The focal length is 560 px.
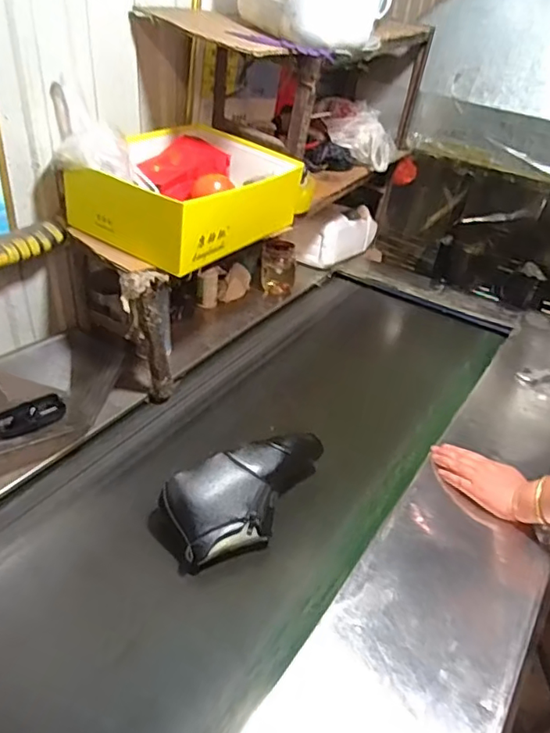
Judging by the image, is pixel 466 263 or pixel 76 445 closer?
pixel 76 445

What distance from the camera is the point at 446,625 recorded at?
756 millimetres

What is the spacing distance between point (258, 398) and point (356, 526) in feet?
1.22

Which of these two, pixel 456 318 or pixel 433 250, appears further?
pixel 433 250

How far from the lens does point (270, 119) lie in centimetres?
142.6

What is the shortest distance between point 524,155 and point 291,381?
2.879 feet

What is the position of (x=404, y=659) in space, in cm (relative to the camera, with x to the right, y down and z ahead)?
(16.0, 36.3, 70.5)

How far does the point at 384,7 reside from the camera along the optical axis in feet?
3.83

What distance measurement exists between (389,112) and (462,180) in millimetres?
286

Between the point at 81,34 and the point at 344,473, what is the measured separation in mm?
865

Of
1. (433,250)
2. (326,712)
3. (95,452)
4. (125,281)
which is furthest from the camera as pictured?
(433,250)

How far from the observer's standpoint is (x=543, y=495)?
86.6 cm

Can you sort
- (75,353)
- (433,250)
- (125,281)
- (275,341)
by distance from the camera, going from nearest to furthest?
1. (125,281)
2. (75,353)
3. (275,341)
4. (433,250)

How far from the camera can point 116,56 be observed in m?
0.99

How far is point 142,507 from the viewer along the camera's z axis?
0.94 m

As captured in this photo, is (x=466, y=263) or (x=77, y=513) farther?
(x=466, y=263)

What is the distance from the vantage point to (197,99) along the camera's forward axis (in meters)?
1.20

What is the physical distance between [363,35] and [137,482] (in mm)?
853

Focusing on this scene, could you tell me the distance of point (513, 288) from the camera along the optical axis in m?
1.80

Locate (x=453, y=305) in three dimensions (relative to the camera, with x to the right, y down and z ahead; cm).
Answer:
(49.0, -16.6, 155.3)

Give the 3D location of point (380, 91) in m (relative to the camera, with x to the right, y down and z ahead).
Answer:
(0.299, -0.777, 1.584)

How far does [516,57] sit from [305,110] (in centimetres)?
69.2

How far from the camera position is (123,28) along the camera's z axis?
0.97 m
